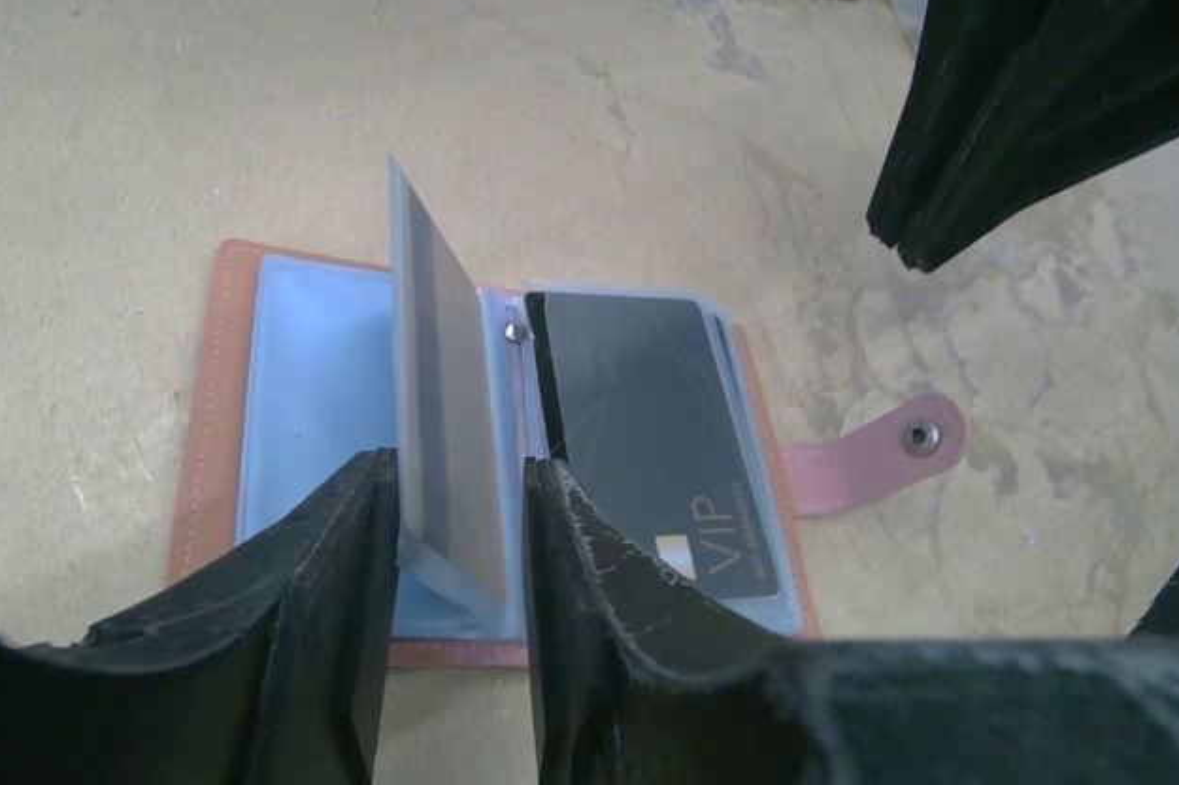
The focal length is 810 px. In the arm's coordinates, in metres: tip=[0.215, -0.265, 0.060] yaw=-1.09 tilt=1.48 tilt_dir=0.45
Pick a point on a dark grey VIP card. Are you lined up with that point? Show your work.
Dark grey VIP card: at (638, 416)
Spot straight below the gripper: (457, 474)
Offset right in the picture ≈ 0.058 m
Offset up in the picture ≈ 0.041 m
Picture right, in the arm's axes = (cos(yaw), sin(yaw)) = (cos(-1.09), sin(-1.09)) = (0.462, -0.887)
Picture up, in the arm's axes = (-sin(yaw), cos(yaw)) = (0.887, 0.462)
Move = offset right × picture right + offset up × picture up = 0.058 × (0.462, -0.887) + 0.041 × (0.887, 0.462) = (0.063, -0.033) m
Goal = tip + move = (0.215, -0.265) + (0.063, -0.033) = (0.278, -0.298) m
Distance to move = √(0.063² + (-0.033)²) = 0.071 m
Lined up (within 0.02 m)? 0.071 ≥ 0.02, so no
